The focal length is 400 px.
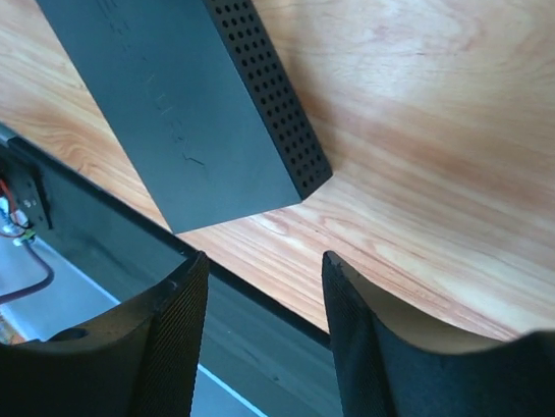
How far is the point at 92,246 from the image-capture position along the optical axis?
0.353 meters

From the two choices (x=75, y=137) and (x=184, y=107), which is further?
(x=75, y=137)

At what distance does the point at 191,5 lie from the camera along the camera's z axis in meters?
0.138

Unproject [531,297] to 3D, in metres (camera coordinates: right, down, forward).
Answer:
(0.093, 0.033, 0.145)

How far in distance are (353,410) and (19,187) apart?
15.51 inches

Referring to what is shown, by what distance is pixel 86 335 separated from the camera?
7.1cm

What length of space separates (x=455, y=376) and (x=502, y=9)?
10.5 centimetres

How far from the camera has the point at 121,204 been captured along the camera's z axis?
297 mm

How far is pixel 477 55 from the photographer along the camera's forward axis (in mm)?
118

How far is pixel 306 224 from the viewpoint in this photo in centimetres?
19.3

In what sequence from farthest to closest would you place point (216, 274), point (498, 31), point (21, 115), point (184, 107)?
point (21, 115) > point (216, 274) > point (184, 107) > point (498, 31)

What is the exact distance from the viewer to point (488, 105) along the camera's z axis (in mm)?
123

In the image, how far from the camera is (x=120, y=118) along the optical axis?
0.638 ft

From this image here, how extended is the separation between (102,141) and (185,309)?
198mm

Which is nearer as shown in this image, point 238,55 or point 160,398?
point 160,398

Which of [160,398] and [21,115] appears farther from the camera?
[21,115]

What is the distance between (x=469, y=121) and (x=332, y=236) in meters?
0.080

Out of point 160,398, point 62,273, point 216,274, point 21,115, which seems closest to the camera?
point 160,398

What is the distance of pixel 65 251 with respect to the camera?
39.5 centimetres

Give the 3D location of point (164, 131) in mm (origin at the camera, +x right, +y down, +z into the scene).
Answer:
(-52, -36, 180)

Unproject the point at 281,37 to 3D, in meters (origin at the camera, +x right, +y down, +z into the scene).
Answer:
(0.002, -0.066, 0.152)

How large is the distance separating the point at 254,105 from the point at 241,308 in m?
0.158

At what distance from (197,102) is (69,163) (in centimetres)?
20.3
